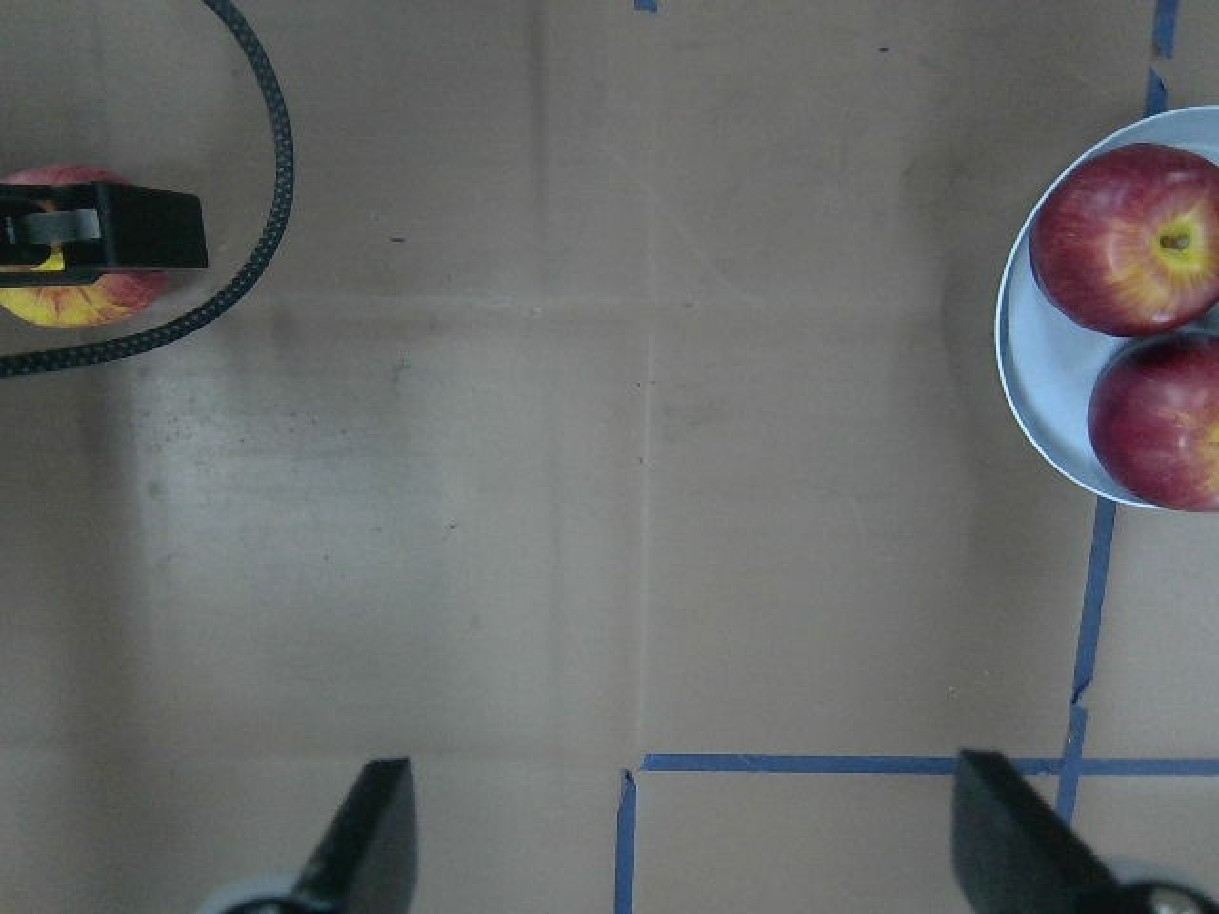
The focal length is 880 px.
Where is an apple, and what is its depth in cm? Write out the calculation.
Position in the image: (1124, 238)
Edges: (1124, 147), (1124, 336)
Apparent size = 336 − 147 = 189 px
Real size ≈ 7.6 cm
Depth = focal length × real size / apparent size = 880 × 7.6 / 189 = 35.4 cm
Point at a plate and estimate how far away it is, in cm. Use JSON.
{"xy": [1052, 360], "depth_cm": 41.8}
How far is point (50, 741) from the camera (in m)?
0.464
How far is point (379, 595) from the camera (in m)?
0.449
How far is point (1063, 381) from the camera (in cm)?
42.1
